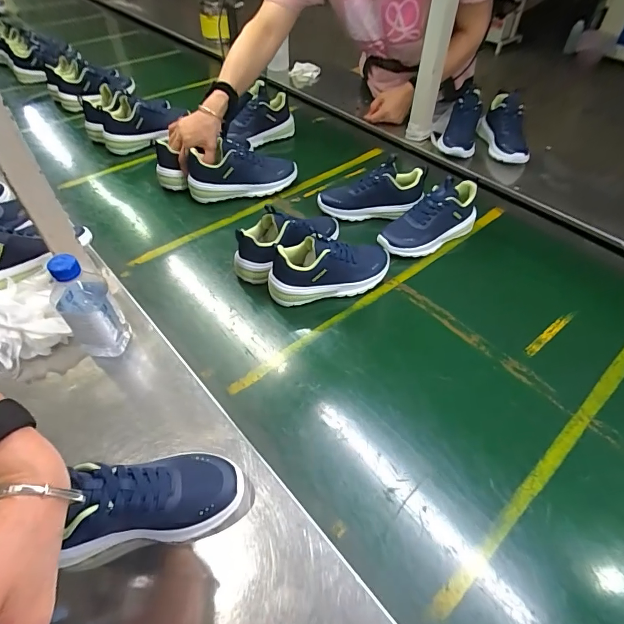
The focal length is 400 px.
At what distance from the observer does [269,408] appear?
21.81 inches

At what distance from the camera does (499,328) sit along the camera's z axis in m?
0.750

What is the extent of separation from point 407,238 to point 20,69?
4.242 feet

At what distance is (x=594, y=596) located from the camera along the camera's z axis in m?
0.417

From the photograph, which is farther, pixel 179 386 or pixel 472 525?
pixel 179 386

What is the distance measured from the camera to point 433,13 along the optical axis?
865 mm

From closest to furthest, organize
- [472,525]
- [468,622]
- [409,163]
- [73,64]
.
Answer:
[468,622]
[472,525]
[409,163]
[73,64]

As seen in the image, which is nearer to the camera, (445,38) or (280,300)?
(280,300)

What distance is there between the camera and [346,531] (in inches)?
17.92

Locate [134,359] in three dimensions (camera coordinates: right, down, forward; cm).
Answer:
(-26.0, 6.9, 58.3)

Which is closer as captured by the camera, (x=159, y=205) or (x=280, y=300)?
(x=280, y=300)

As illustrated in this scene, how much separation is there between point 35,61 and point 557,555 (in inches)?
64.73

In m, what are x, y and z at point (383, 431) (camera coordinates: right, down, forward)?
(0.096, 0.160, 0.533)

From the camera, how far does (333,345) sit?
631 millimetres

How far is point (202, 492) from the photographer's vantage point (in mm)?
420

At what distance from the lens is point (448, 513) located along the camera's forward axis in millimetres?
469

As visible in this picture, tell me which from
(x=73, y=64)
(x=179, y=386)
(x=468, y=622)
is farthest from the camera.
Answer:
(x=73, y=64)

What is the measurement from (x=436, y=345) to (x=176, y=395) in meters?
0.391

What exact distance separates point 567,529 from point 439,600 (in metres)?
0.173

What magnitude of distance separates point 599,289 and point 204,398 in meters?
0.726

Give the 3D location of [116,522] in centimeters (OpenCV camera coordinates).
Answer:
(-18.7, 20.1, 38.1)

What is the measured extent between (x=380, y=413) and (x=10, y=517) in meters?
0.420

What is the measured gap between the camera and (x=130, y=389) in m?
0.549
